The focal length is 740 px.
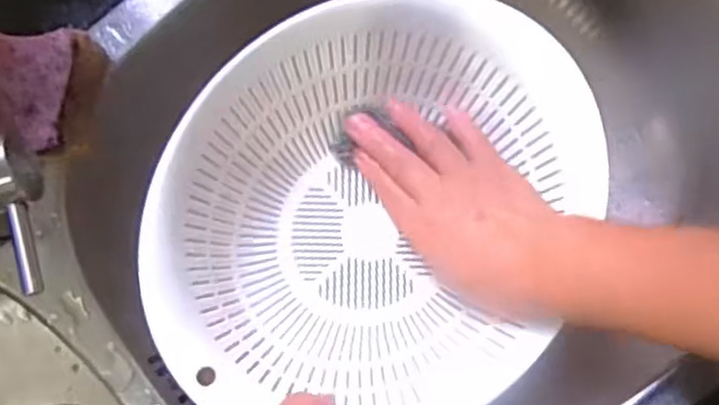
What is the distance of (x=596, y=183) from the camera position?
44.2 centimetres

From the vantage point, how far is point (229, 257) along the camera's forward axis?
47.1 centimetres

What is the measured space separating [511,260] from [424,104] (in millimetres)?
154

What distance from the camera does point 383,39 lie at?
1.564 ft

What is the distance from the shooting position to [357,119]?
504 mm

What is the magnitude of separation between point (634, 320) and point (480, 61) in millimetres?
202

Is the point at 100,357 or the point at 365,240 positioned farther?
the point at 365,240

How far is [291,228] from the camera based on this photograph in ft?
1.66

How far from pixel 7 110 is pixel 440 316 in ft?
0.95

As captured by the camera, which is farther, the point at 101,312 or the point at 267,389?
the point at 101,312

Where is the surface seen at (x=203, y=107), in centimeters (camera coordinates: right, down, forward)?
(-9.1, -5.5, 43.7)

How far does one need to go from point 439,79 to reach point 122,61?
203 mm

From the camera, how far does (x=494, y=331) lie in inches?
17.74

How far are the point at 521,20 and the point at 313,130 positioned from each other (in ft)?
0.51

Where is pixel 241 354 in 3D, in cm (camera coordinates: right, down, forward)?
(-6.9, 8.9, 43.0)

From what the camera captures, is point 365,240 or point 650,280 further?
point 365,240

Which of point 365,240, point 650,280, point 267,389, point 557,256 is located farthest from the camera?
point 365,240

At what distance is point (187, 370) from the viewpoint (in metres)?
0.39

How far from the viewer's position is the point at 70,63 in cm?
42.0

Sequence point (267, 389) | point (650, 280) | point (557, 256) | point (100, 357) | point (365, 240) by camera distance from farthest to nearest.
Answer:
point (365, 240) > point (100, 357) > point (267, 389) > point (557, 256) > point (650, 280)

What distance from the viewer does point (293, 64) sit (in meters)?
0.47

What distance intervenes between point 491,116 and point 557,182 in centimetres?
6.4

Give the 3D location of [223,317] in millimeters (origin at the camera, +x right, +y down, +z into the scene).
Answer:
(-80, 69, 440)
